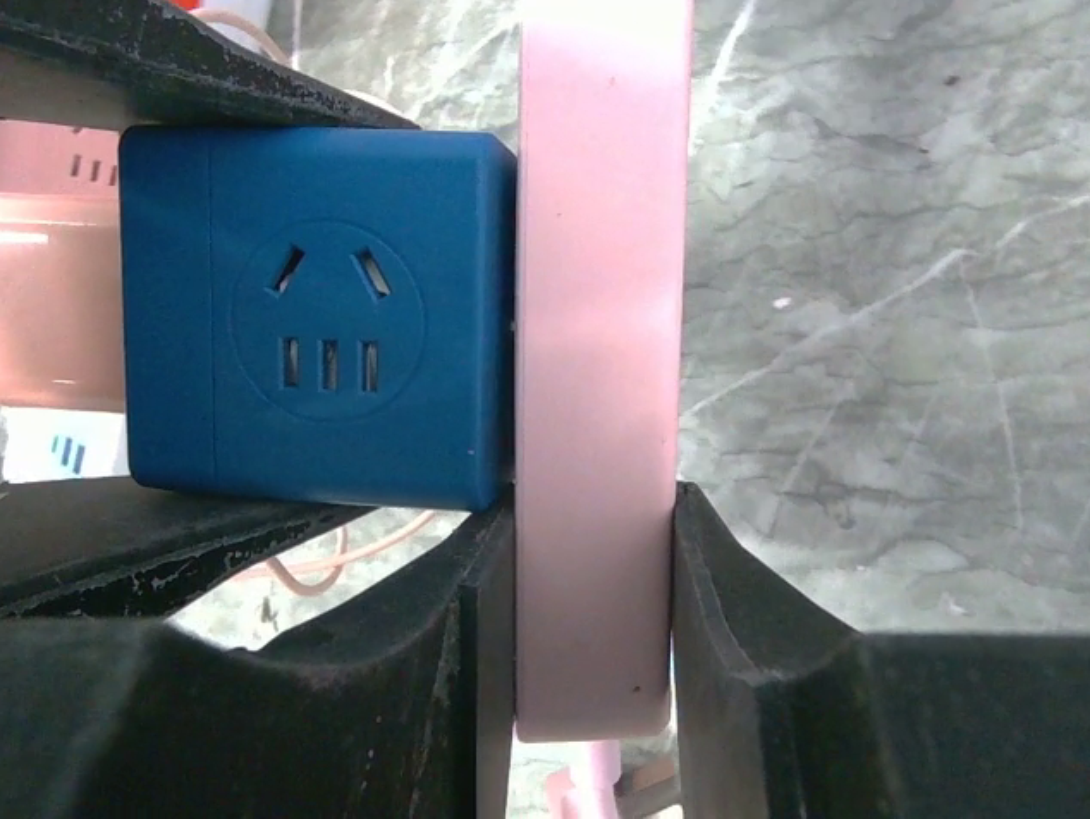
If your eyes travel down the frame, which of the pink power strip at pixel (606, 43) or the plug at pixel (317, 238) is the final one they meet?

the plug

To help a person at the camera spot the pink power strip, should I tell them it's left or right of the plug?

right

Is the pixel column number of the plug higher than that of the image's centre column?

no

